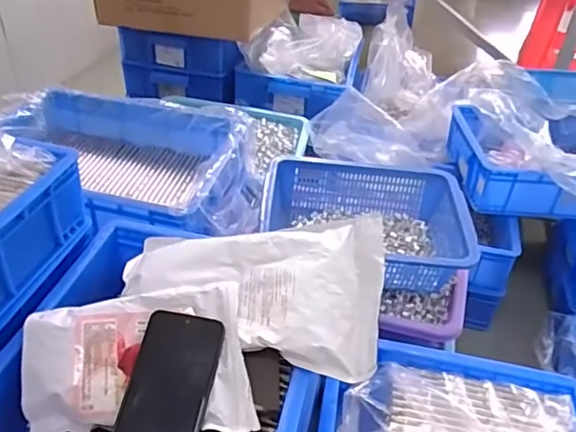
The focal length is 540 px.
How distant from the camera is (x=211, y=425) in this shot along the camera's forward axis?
1.625 ft

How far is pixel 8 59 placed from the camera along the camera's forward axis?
1.657m

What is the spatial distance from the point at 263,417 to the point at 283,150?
79.4 cm

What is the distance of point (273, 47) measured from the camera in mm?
1356

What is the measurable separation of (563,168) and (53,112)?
94.4cm

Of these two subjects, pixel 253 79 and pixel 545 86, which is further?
pixel 253 79

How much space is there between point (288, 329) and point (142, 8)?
998 mm

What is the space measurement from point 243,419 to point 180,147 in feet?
2.049

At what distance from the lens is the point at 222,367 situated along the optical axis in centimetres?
52.1

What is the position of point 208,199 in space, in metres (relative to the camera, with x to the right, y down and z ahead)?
(-0.117, -0.023, 0.786)

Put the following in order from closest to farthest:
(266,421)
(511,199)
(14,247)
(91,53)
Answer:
(266,421) < (14,247) < (511,199) < (91,53)

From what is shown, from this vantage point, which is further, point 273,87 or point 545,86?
point 273,87

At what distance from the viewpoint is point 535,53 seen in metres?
2.052

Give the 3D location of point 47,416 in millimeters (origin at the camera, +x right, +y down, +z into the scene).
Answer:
(-221, 184, 488)

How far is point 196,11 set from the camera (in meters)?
1.257

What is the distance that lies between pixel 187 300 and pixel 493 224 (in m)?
0.883

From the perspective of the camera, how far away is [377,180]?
3.765 feet

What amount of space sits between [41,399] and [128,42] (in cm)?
108.0

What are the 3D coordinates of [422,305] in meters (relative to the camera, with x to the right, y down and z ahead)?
(0.203, 0.136, 0.828)

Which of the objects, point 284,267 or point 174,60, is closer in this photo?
point 284,267

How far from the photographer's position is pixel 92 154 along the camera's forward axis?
99.8cm

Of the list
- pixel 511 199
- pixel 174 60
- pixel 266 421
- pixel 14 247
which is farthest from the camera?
pixel 174 60

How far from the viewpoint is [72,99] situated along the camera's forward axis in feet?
3.268
